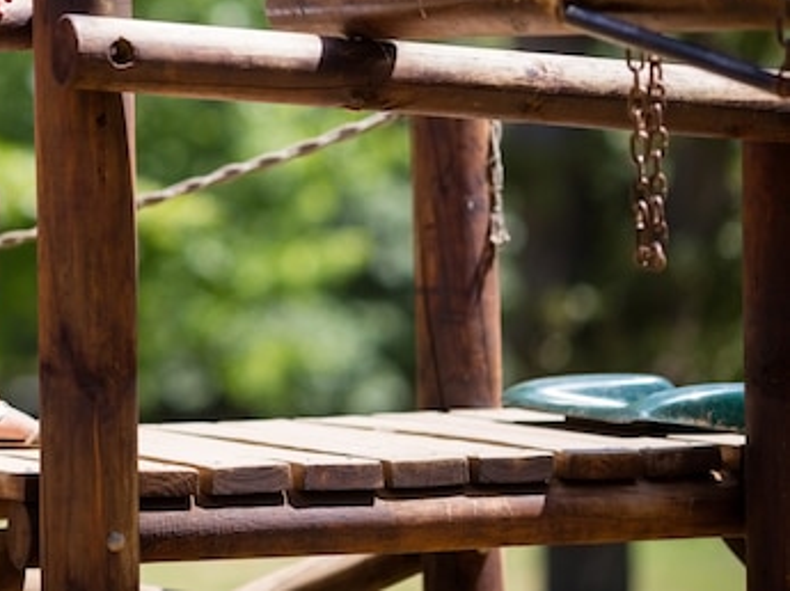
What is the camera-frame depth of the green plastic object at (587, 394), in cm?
960.2
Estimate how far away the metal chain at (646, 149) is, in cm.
742.2
